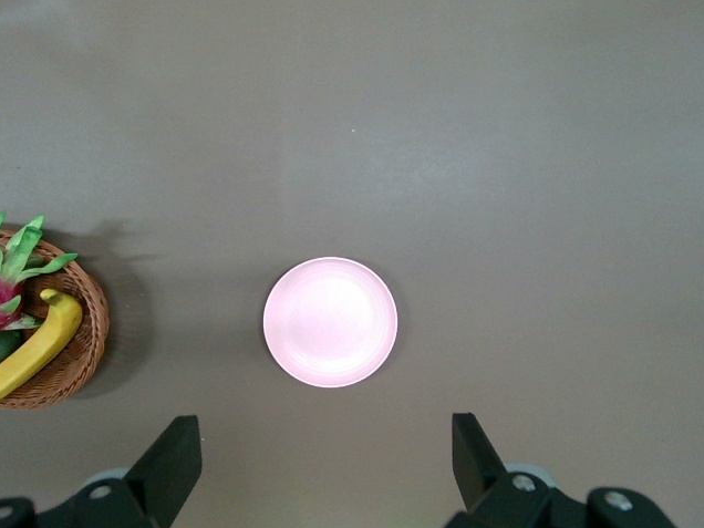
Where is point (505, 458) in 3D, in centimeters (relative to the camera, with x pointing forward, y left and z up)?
(68.8, -24.9, -31.6)

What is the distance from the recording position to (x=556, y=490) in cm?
10.4

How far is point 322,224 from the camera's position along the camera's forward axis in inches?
25.00

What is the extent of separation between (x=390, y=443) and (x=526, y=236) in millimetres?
387

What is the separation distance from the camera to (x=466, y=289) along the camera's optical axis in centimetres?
65.3

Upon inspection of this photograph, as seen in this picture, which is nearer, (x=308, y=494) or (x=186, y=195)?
(x=186, y=195)

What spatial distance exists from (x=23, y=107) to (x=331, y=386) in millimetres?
594

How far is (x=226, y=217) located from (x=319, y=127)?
18.8cm

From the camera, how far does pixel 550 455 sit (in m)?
0.689

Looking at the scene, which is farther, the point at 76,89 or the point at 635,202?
the point at 635,202

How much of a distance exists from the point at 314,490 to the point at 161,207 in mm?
503

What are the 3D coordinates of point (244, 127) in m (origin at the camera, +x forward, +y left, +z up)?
(0.616, 0.155, 0.196)

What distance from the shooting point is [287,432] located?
2.206 feet

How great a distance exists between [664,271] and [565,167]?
9.10 inches

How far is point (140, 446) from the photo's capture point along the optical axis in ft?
2.194

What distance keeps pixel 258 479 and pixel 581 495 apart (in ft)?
1.747

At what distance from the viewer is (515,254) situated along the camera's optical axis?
648 millimetres

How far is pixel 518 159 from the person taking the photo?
631mm

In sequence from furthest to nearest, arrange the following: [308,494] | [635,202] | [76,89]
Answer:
1. [308,494]
2. [635,202]
3. [76,89]

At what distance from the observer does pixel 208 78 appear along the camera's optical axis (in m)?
0.606

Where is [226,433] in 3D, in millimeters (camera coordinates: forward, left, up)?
(670, 197, -266)

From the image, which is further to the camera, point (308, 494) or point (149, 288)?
point (308, 494)

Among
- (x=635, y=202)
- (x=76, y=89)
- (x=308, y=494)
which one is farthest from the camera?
(x=308, y=494)
